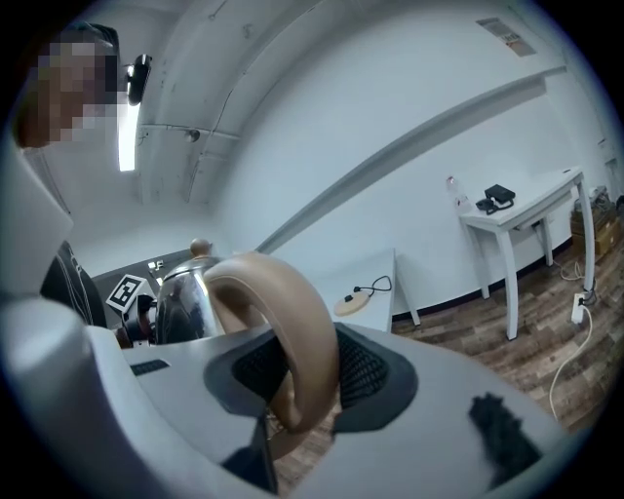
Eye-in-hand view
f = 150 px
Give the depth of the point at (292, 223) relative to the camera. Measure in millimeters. about 1748 mm
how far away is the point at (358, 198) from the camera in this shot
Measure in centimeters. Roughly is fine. about 125 cm
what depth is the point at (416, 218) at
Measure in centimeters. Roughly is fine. about 103 cm
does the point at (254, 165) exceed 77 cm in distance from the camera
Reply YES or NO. YES
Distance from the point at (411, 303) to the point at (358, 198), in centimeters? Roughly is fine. about 107 cm
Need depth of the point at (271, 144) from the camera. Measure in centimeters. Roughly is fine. about 147 cm
